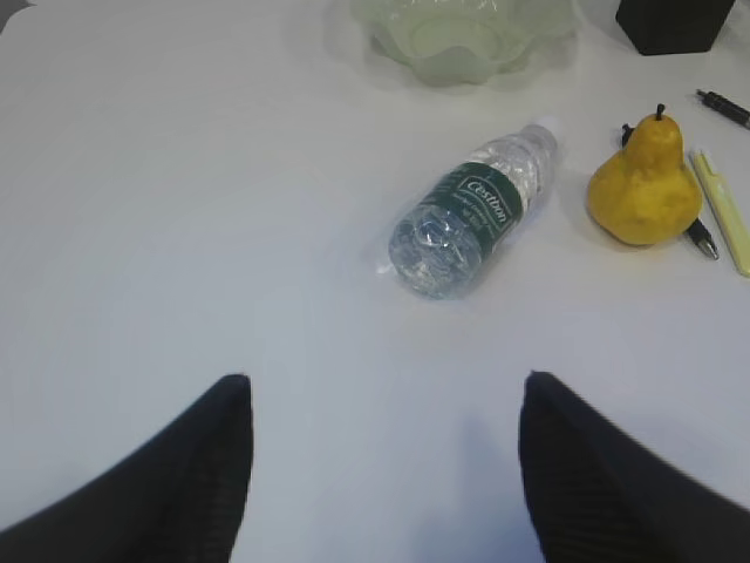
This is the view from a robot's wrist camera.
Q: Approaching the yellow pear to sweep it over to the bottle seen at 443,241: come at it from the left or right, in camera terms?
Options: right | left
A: right
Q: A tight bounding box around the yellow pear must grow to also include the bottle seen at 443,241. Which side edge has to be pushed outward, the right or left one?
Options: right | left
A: left
